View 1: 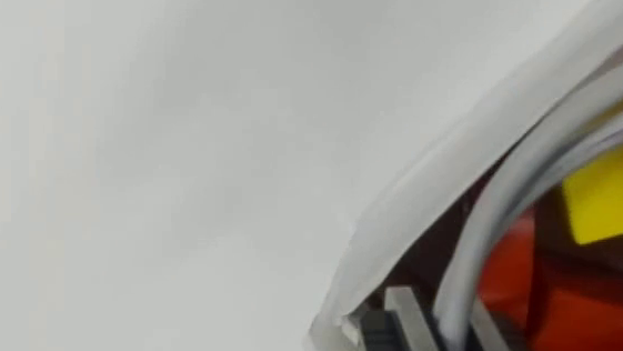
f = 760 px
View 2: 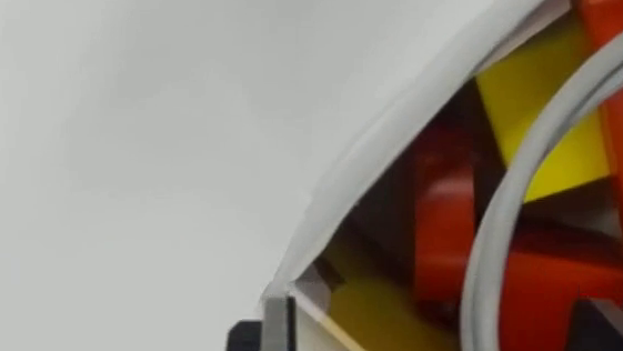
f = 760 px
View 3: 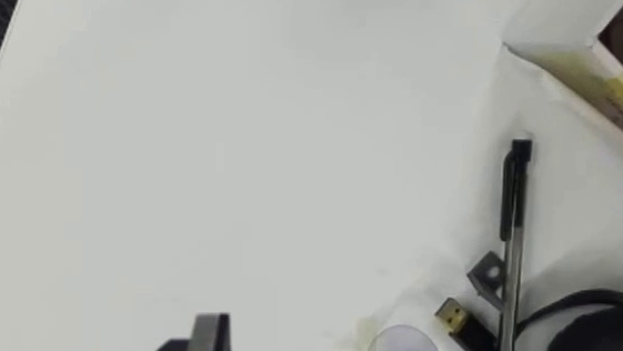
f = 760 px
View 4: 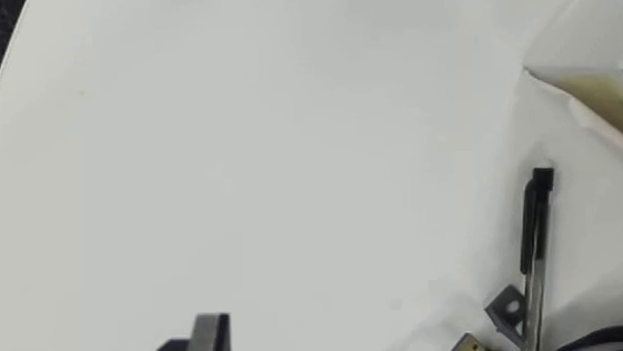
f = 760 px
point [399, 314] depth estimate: 34.4 cm.
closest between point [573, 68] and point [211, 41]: Point [573, 68].
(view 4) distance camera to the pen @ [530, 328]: 33.2 cm.
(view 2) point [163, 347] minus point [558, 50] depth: 10.3 cm.
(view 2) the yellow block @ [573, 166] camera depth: 25.3 cm.
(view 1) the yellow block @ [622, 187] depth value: 24.5 cm.
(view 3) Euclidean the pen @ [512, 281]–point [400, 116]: 9.2 cm.
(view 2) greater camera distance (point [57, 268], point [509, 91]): Point [57, 268].
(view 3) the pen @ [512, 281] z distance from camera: 35.2 cm.
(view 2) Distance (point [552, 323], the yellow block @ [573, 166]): 5.6 cm.
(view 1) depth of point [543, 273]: 26.2 cm.
